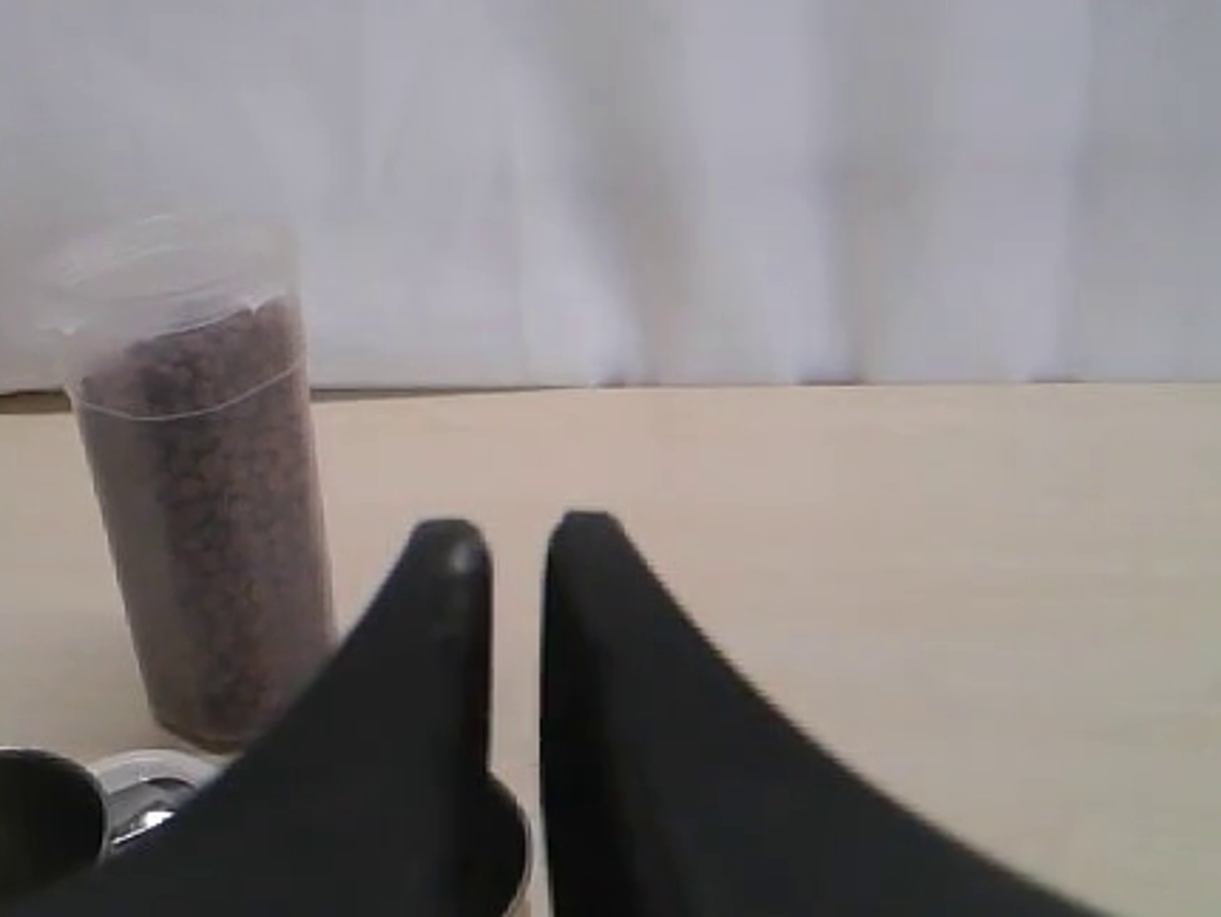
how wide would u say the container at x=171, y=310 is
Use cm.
7.3cm
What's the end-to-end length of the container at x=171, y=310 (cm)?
My estimate is 18.6cm.
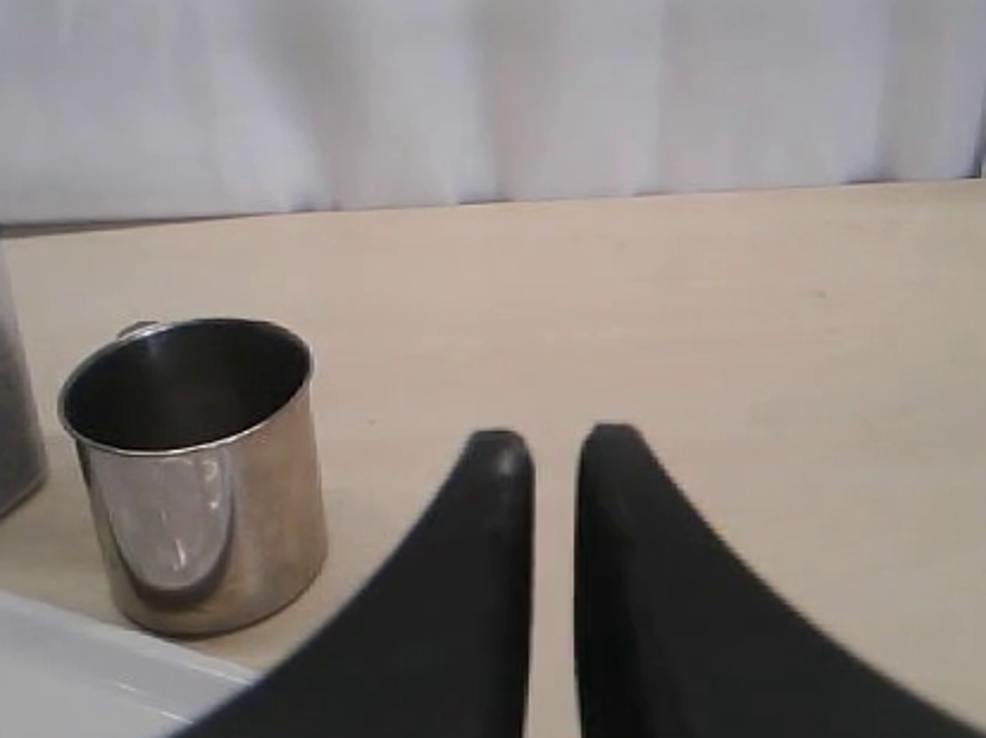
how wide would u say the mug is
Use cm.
7.5cm
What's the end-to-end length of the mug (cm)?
My estimate is 11.0cm.
